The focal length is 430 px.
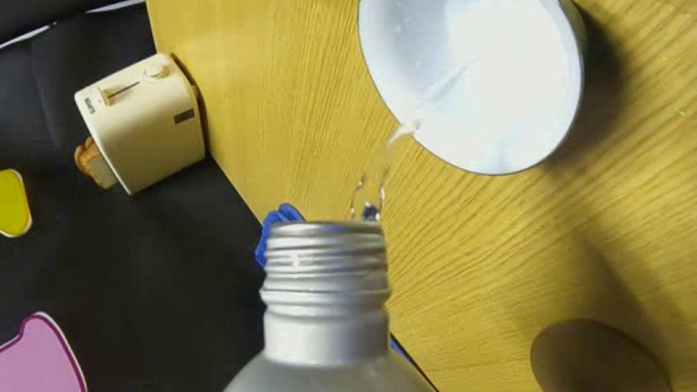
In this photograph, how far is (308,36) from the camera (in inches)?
11.40

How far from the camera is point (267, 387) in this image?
7.7 centimetres

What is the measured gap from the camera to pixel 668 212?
0.468 ft

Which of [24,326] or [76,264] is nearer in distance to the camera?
[24,326]

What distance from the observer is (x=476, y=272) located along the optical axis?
0.28m

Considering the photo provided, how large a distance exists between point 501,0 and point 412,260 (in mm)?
268

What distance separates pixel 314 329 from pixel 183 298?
0.51m

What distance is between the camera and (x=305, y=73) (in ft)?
1.06

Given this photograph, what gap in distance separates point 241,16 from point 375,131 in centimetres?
18.6

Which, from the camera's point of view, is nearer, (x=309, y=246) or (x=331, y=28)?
(x=309, y=246)

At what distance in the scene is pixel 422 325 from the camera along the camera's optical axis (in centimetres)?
40.2

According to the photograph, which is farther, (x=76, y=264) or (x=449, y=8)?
(x=76, y=264)

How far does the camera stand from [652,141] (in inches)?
5.39

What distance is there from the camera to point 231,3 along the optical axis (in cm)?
35.0

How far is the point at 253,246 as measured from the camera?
24.53 inches

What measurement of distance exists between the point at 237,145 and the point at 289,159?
144mm

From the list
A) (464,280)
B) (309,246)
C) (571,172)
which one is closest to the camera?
(309,246)

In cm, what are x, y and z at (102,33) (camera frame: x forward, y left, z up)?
(58.8, 40.6, 33.5)

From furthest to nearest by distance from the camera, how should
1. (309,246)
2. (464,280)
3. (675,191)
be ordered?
(464,280), (675,191), (309,246)

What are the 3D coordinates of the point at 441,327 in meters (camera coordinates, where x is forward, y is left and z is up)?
(0.370, -0.089, -0.137)

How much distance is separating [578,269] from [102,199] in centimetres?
64.4

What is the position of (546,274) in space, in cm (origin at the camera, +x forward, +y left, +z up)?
(22.6, -11.7, -4.9)

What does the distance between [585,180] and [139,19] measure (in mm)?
737
